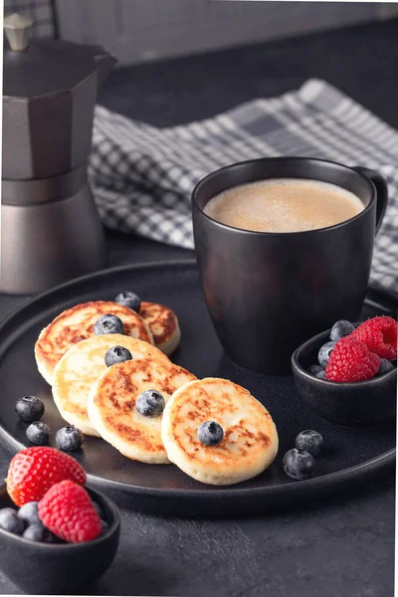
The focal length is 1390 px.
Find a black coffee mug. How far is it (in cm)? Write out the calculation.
Location: (284, 265)
Edge pixels: (228, 354), (347, 167)
Size in pixels = sqrt((347 - 228)^2 + (354 - 167)^2) = 222 px
Actual size: about 11.1 cm
Depth = focal length * actual size / size in pixels = 1390 * 11.1 / 222 = 69.5 cm
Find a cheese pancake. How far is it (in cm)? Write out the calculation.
Location: (235, 424)
Edge pixels: (166, 405), (273, 460)
Size in pixels = sqrt((273 - 166)^2 + (460 - 405)^2) = 120 px
Actual size: about 5.5 cm
Depth = focal length * actual size / size in pixels = 1390 * 5.5 / 120 = 63.7 cm
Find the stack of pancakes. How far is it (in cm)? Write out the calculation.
Location: (156, 372)
Edge pixels: (43, 330), (268, 466)
Size in pixels = sqrt((268 - 43)^2 + (466 - 330)^2) = 263 px
Actual size: about 12.3 cm
Depth = focal length * actual size / size in pixels = 1390 * 12.3 / 263 = 65.0 cm
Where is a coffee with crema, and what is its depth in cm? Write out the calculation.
Location: (285, 206)
Edge pixels: (203, 210), (362, 204)
Size in pixels = sqrt((362 - 203)^2 + (210 - 204)^2) = 159 px
Actual size: about 8.3 cm
Depth = focal length * actual size / size in pixels = 1390 * 8.3 / 159 = 72.6 cm
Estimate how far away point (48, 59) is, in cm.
78.1
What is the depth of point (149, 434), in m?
0.637
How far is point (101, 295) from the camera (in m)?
0.795
